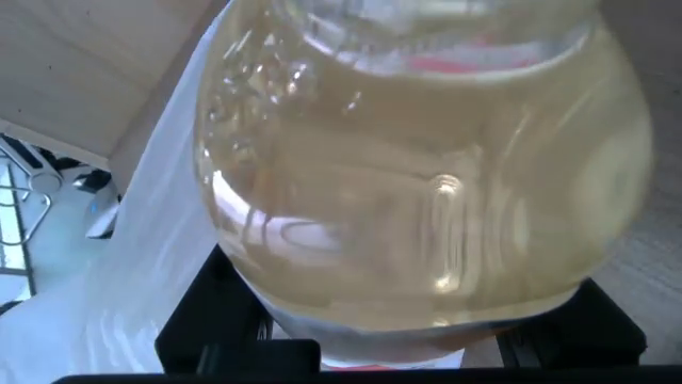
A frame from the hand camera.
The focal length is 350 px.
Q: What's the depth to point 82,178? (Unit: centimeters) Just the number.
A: 153.5
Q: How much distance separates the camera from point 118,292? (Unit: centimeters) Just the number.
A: 23.0
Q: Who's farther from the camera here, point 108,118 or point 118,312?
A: point 108,118
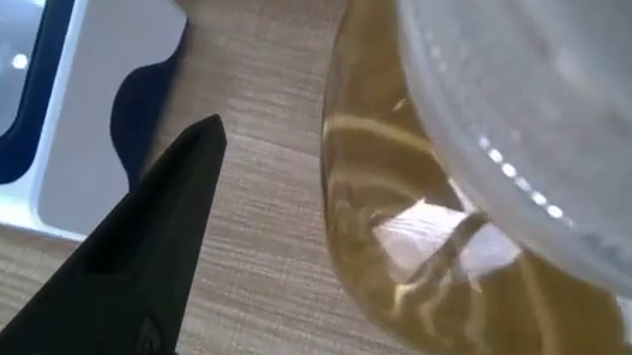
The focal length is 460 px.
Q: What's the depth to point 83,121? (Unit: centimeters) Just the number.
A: 16.9
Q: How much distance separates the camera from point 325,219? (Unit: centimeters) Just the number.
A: 18.6
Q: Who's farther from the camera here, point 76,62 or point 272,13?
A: point 272,13
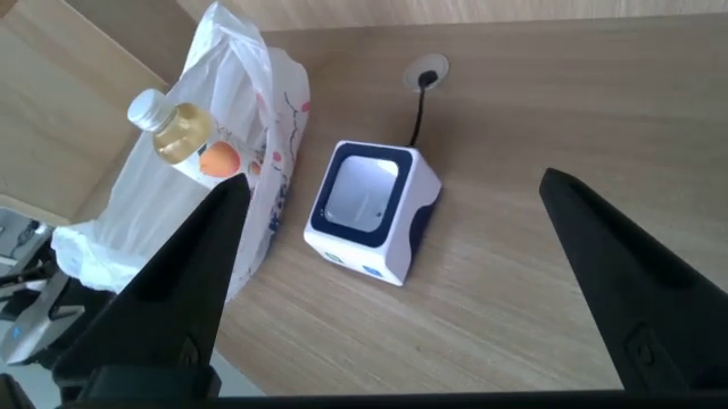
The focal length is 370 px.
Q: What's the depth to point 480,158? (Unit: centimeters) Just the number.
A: 36.5
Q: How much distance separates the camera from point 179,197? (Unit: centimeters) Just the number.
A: 49.1
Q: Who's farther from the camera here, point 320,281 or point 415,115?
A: point 415,115
